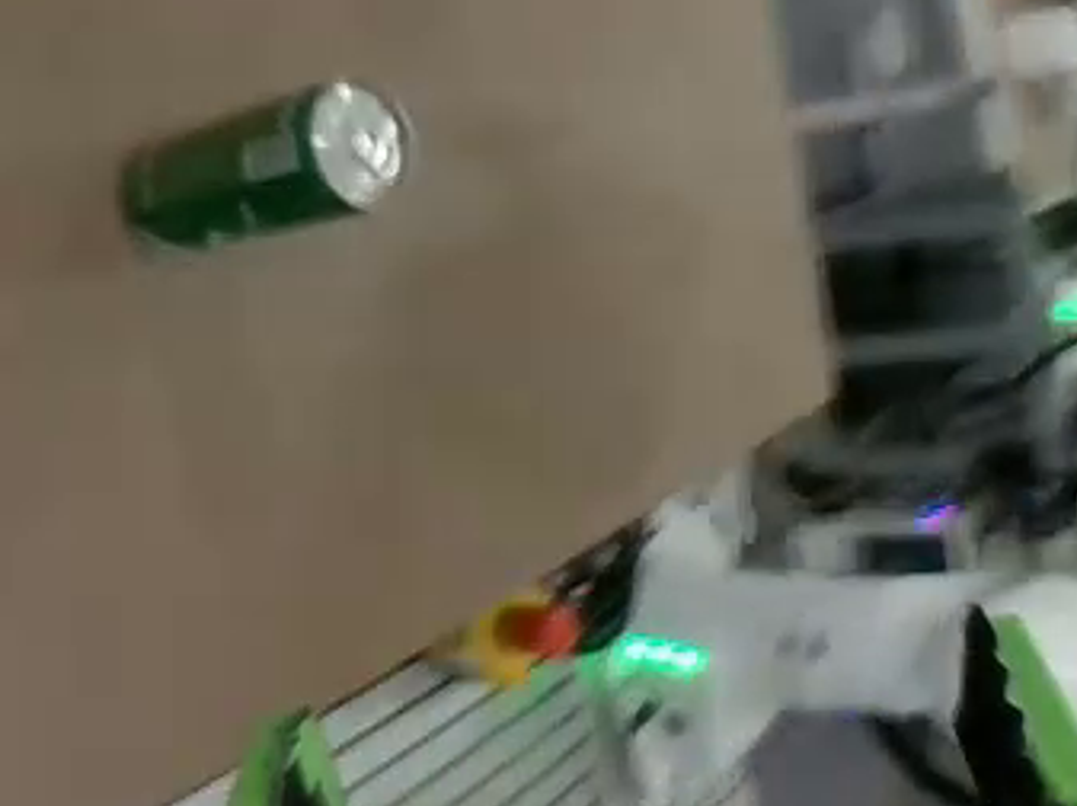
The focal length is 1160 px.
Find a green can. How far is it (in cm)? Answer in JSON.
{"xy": [266, 167], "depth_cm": 41.3}
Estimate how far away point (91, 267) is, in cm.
46.2
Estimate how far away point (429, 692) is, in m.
0.800
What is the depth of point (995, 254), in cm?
279.5
